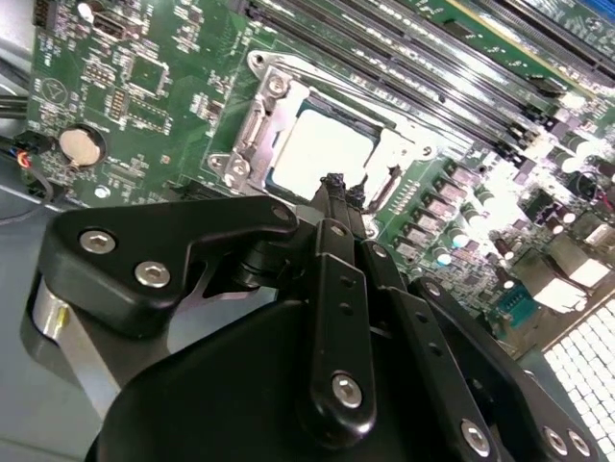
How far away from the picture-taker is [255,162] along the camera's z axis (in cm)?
19.4

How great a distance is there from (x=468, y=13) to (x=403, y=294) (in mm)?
106

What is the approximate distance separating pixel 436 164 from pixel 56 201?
0.688ft

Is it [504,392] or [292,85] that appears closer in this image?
[504,392]

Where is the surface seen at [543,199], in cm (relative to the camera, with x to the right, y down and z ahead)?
(12.7, -1.6, 20.3)

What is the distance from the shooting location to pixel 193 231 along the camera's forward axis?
0.087 metres

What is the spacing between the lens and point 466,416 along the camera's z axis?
0.222 ft

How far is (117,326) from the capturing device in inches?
2.70

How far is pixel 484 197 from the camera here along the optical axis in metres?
0.202

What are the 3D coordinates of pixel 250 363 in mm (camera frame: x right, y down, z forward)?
(-10, 24, 68)

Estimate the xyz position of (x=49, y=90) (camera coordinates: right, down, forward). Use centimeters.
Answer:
(-12.6, -6.8, 18.5)

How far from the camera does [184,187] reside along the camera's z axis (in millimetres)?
202

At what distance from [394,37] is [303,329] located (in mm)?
141

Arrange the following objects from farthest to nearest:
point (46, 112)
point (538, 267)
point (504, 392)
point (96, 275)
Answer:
point (538, 267) → point (46, 112) → point (504, 392) → point (96, 275)

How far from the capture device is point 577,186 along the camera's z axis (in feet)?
0.632

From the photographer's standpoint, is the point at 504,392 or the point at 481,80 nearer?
the point at 504,392

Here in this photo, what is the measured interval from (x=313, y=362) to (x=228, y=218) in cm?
4.7

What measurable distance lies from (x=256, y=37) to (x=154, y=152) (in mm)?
80

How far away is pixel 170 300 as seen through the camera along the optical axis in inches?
2.70

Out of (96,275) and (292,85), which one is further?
(292,85)

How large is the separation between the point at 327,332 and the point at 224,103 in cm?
14.6

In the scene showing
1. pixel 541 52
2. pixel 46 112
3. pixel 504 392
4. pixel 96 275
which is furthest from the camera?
pixel 46 112

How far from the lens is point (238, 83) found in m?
0.181
